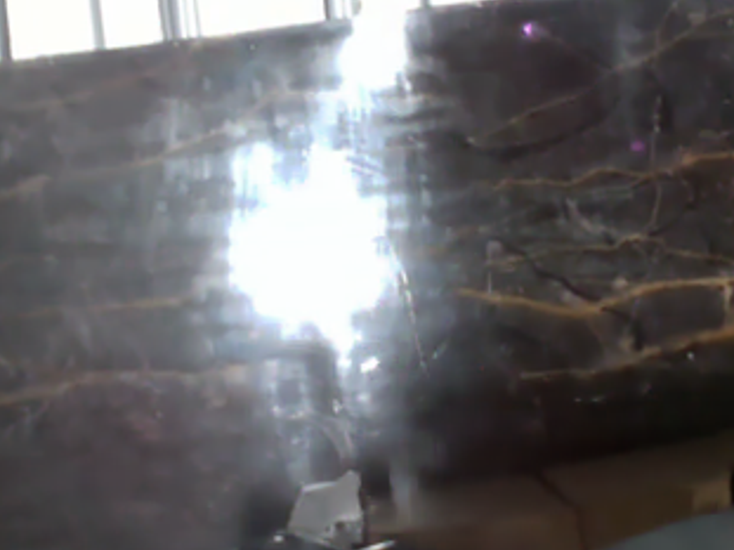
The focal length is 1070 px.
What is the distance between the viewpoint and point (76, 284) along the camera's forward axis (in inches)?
11.12

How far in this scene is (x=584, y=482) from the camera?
258 mm

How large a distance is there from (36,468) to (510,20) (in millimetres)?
173

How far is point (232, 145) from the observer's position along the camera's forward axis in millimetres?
284

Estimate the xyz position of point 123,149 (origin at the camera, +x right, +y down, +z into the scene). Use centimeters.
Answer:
(-6.5, -3.3, 28.4)

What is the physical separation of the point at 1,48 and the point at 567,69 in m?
0.154

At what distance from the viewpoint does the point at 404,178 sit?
11.17 inches

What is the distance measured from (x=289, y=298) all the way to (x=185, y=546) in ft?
0.228

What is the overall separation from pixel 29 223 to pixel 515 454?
0.142 meters

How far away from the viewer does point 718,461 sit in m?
0.252

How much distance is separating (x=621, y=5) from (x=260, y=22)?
0.097m

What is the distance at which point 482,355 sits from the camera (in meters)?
0.281

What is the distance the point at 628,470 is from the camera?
26.0 cm

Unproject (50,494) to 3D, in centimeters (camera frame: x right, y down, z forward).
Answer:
(-8.2, 5.7, 28.0)

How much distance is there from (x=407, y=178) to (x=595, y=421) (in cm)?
8.1

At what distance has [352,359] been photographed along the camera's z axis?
28.1cm

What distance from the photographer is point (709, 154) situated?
0.931 feet

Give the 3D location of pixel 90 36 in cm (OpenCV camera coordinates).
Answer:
(-7.5, -6.5, 29.0)
